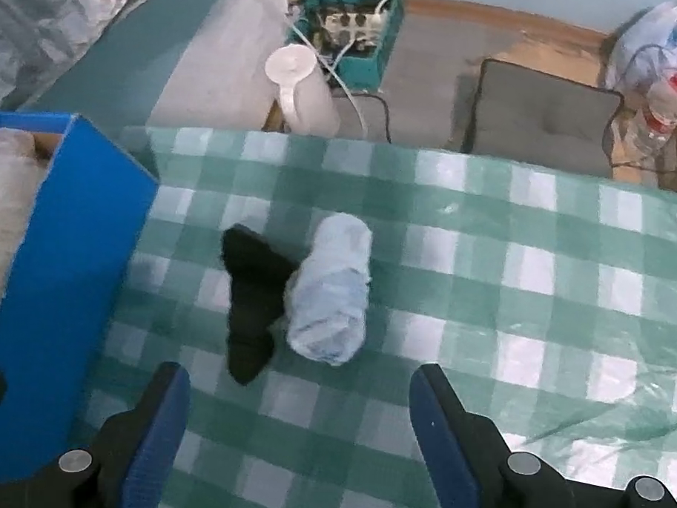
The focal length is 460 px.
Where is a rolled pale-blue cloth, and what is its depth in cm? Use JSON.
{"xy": [329, 291], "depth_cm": 25.0}
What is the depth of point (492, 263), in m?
0.277
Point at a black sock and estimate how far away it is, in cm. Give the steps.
Location: (251, 298)
Opposite edges: (257, 234), (264, 367)
Apparent span = √((264 − 257)² + (367 − 234)²) = 133 px
Actual span ≈ 8.5 cm
Depth = focal length × actual span / apparent span = 460 × 8.5 / 133 = 29.4 cm
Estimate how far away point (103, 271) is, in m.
0.332
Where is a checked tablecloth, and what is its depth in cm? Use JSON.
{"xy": [578, 298], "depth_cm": 25.3}
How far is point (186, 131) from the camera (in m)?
0.379
